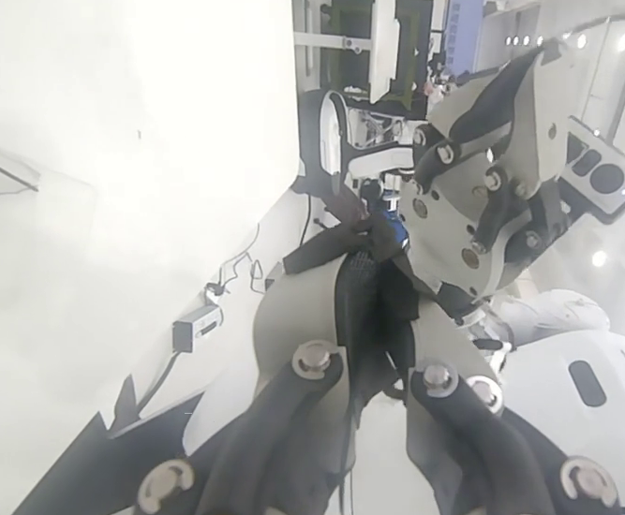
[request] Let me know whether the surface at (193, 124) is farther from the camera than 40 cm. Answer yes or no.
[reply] Yes.
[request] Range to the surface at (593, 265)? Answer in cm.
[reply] 541.9 cm.
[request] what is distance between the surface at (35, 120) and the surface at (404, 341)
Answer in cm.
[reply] 32.9 cm.
